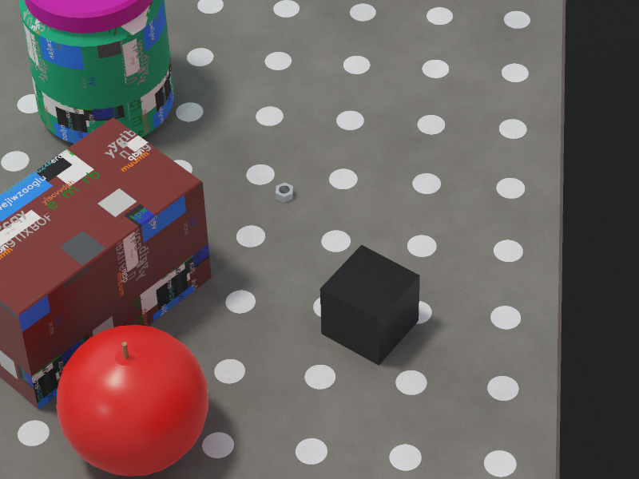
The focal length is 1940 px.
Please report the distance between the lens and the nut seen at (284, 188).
1102 mm
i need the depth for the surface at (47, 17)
1060 mm
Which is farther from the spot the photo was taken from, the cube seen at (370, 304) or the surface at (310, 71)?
the surface at (310, 71)
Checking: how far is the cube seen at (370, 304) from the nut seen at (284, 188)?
129 mm
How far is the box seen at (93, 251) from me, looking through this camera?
972 mm
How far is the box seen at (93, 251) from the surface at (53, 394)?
86 mm
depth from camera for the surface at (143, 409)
928 mm
